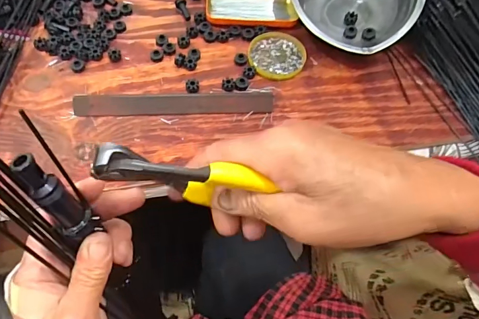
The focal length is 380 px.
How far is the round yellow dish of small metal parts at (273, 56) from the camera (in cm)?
56.7
